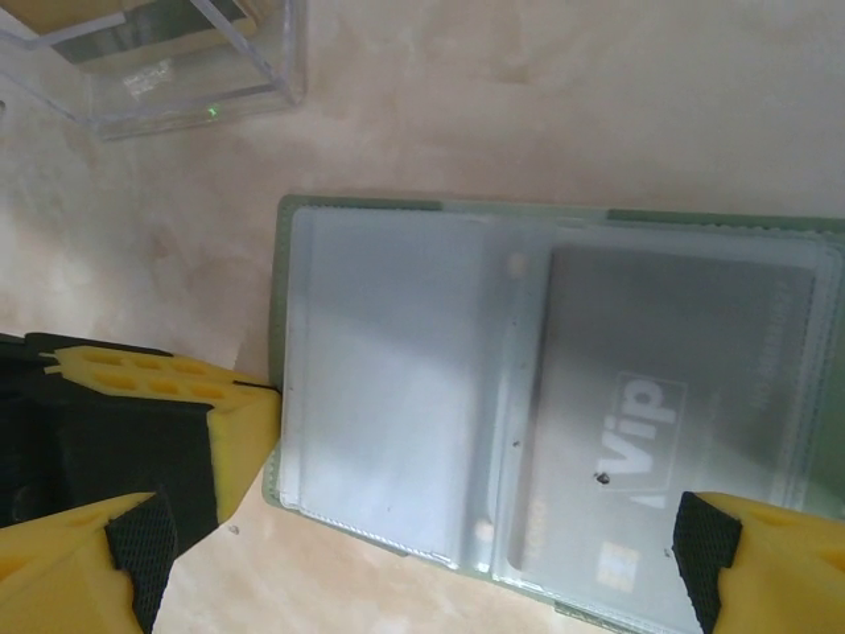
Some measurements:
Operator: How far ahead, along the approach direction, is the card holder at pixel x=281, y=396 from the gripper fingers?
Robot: 75 mm
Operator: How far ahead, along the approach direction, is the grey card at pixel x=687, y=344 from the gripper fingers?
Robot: 34 mm
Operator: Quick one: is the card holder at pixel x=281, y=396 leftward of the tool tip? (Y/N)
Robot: Y
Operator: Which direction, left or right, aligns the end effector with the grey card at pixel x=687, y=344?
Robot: right
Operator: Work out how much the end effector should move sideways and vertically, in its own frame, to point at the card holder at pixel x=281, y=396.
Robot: 47 mm left, 24 mm down
